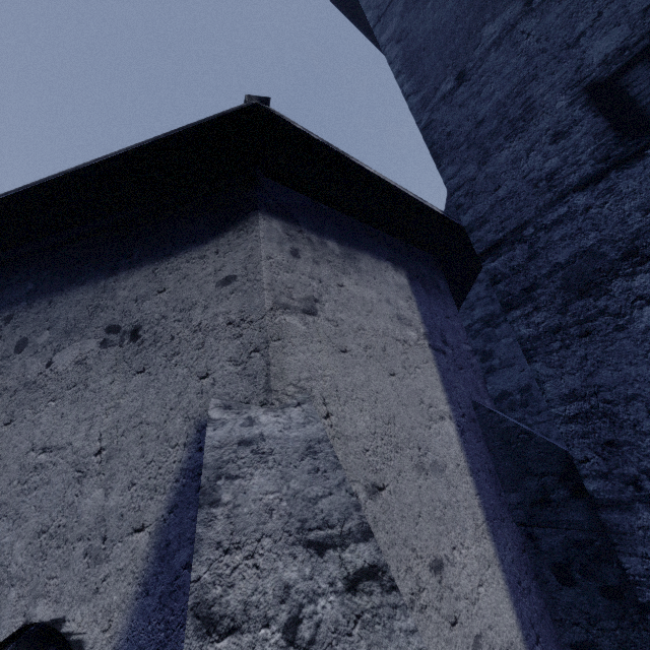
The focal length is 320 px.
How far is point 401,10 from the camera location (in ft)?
17.7

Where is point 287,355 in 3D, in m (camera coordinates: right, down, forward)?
(-0.27, 0.23, 2.41)

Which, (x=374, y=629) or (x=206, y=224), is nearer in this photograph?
(x=374, y=629)

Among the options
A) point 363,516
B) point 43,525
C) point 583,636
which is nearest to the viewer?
point 363,516

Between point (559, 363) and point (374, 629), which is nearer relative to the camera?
point (374, 629)

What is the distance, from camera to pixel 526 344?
3.04 metres

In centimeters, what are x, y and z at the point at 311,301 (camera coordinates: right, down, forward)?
(-12, -21, 283)

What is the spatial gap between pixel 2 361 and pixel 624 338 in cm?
528

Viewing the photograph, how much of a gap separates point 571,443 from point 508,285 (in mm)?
1496

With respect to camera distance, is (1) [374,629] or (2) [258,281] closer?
(1) [374,629]

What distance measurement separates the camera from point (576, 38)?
3.13 meters

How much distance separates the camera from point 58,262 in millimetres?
3381

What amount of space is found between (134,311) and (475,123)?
4273 millimetres

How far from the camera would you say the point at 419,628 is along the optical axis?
2.06 metres

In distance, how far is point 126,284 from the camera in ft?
9.79

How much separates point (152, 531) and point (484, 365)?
5537 mm

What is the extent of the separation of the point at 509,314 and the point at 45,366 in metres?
4.29

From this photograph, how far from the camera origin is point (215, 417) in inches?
80.7

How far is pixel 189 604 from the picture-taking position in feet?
3.44

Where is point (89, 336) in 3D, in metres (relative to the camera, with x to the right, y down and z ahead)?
(-2.05, 0.10, 2.83)

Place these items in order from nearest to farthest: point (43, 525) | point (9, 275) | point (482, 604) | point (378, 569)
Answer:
point (378, 569), point (43, 525), point (482, 604), point (9, 275)

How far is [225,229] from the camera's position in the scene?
9.70 ft

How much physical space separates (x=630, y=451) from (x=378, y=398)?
6.02 ft
